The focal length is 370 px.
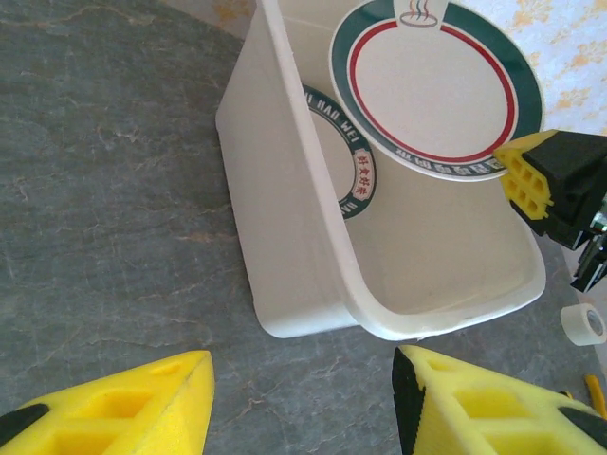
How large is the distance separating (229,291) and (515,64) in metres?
0.329

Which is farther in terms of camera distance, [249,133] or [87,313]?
[249,133]

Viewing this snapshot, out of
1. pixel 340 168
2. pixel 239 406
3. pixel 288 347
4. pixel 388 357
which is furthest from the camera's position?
pixel 340 168

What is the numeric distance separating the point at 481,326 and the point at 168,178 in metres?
0.464

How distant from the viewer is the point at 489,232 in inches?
14.20

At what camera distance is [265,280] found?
1.119 ft

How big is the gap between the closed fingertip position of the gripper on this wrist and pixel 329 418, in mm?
314

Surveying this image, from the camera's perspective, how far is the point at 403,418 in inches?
3.33

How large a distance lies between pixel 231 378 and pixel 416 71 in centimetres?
30.9

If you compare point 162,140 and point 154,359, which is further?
point 162,140

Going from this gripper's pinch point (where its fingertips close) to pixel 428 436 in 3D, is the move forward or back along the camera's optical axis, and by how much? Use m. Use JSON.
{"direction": "back", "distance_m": 0.026}

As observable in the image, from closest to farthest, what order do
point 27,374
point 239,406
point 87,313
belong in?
point 27,374
point 87,313
point 239,406

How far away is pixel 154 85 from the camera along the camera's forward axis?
415 mm

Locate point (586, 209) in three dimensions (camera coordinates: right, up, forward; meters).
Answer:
(0.169, 0.011, 0.217)

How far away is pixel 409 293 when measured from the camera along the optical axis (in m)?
0.439

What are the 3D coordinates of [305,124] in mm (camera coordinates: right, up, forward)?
(5, 69, 249)

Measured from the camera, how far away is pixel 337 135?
1.538 feet

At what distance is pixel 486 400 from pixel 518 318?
2.002 ft

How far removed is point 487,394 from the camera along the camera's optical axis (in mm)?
70

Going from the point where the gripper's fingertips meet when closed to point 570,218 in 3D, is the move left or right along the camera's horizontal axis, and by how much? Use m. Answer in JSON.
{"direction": "right", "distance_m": 0.170}

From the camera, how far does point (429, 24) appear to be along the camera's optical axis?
31.7cm

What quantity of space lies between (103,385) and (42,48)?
16.59 inches

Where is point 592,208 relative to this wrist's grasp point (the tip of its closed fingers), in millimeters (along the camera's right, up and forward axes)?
(169, 46, 121)

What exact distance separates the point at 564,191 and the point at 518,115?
9.9cm

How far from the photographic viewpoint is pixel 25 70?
13.78 inches

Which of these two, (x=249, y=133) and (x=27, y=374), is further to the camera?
(x=249, y=133)

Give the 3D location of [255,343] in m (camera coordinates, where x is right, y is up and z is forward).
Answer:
(-0.042, -0.111, 0.359)
